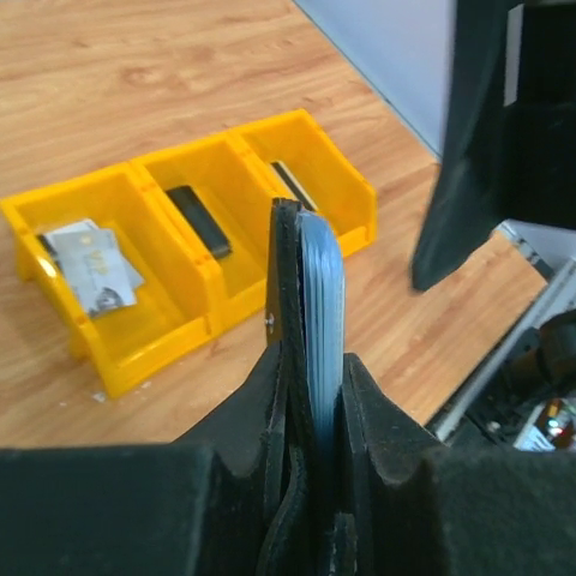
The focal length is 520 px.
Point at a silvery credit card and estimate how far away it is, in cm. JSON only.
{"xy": [90, 258], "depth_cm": 48.1}
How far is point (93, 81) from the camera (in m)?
0.611
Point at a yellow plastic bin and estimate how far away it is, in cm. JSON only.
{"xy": [143, 335], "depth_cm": 49.0}
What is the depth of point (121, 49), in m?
0.656
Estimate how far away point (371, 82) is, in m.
0.903
